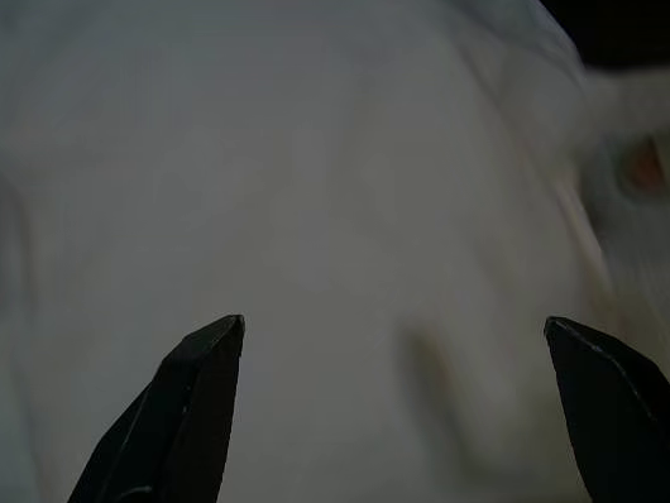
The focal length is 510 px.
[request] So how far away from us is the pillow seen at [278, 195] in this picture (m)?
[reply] The pillow seen at [278, 195] sits about 0.231 m away.
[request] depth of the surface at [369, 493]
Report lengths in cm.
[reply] The camera is 20.8 cm from the surface at [369, 493].
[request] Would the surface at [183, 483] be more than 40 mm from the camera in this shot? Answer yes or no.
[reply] Yes.
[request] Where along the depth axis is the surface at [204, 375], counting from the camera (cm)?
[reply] Depth: 8.4 cm.
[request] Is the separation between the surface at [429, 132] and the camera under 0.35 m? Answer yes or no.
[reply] Yes.
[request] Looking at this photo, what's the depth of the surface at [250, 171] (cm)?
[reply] Maybe 23.6 cm.
